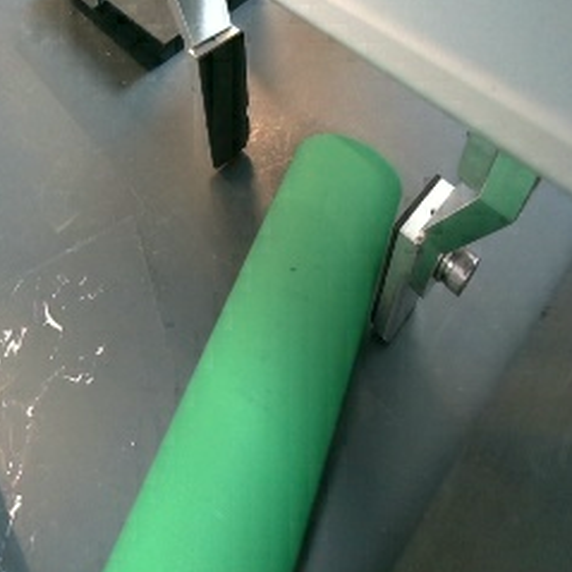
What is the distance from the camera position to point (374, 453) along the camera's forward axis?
0.381ft

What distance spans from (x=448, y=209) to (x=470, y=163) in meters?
0.010

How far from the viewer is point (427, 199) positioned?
108mm

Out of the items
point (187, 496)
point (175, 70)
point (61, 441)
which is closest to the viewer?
point (187, 496)

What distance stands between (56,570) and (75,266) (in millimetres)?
87

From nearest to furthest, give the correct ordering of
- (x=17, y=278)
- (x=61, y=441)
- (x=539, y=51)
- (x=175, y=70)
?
(x=539, y=51) → (x=61, y=441) → (x=17, y=278) → (x=175, y=70)

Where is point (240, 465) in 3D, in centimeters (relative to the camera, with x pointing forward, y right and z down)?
(9.4, -1.2, 3.4)

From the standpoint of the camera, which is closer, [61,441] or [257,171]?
[61,441]

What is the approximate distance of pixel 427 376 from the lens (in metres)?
0.125

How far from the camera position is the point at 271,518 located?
0.289 feet

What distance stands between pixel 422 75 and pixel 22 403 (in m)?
0.148

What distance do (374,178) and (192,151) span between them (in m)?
0.090

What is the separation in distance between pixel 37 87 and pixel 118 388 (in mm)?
163

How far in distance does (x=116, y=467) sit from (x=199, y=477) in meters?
0.041

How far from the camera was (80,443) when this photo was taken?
124 millimetres

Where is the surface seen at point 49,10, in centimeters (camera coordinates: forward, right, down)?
(25.0, -16.0, -13.9)

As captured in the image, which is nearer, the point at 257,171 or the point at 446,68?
the point at 446,68

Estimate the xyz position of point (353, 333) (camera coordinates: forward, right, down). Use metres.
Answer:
(0.121, 0.022, 0.012)

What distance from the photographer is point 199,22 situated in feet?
0.489

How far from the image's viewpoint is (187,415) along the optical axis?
10.5cm

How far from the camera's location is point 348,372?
0.116 metres

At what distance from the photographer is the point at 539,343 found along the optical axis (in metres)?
0.118

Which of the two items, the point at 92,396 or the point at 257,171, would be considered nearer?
the point at 92,396
